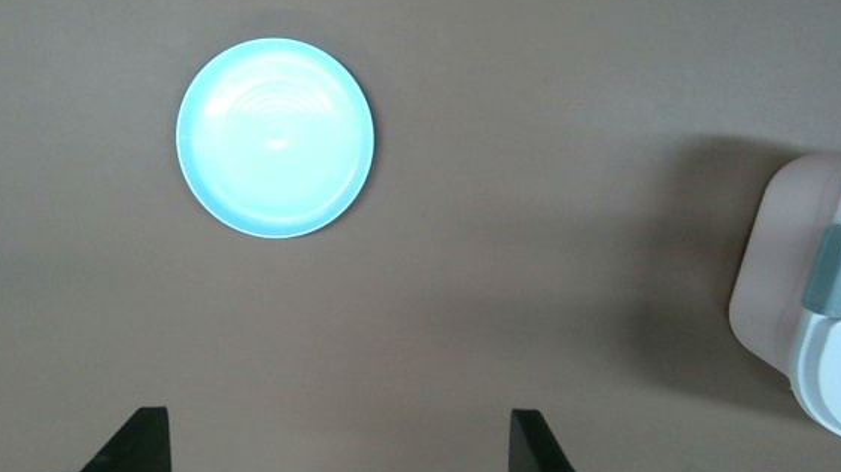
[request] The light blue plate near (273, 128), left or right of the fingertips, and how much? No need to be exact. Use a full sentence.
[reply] The side-to-side move that centers the gripper on the light blue plate is 9 cm to the left.
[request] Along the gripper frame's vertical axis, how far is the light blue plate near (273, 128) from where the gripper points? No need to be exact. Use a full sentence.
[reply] The TCP, moving up or down in the gripper's own frame to center on the light blue plate near (273, 128), needs to go 12 cm up.
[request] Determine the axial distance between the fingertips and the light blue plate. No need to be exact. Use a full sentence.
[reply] The along-axis distance from the fingertips to the light blue plate works out to 40 cm.
